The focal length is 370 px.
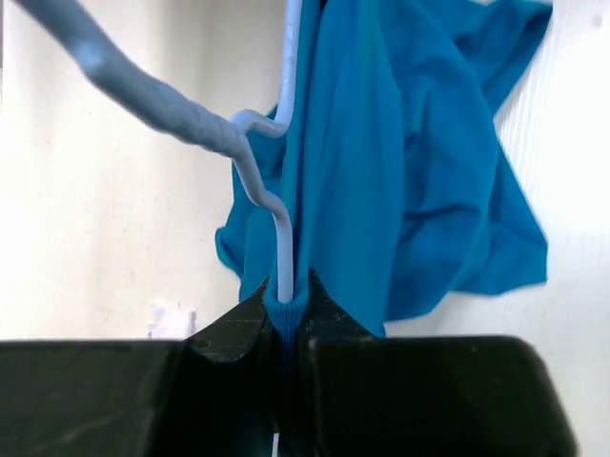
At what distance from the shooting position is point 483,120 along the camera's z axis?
0.23 metres

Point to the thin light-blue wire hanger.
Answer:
[250,167]

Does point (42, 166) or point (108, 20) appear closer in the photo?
point (108, 20)

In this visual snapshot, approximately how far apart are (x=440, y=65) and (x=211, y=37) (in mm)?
210

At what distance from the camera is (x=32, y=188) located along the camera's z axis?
42.6 cm

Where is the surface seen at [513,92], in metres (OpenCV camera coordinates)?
(0.141, -0.097, 0.253)

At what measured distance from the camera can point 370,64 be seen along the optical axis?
0.644 ft

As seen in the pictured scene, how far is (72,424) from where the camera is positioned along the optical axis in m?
0.03

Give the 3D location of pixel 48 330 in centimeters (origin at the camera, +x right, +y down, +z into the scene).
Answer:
(-30.0, 11.2, 42.7)

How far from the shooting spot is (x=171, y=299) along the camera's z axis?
362mm

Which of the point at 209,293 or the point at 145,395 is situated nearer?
the point at 145,395

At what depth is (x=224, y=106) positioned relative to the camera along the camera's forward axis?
33.3cm

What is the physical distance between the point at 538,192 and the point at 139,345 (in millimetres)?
278

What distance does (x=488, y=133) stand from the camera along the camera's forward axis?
234mm

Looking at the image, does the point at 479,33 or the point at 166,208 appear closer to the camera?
the point at 479,33

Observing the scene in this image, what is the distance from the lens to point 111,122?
0.38 m

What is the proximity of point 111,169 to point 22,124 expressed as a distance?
0.490 feet

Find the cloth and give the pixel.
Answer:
(400, 171)

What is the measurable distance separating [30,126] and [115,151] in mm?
134
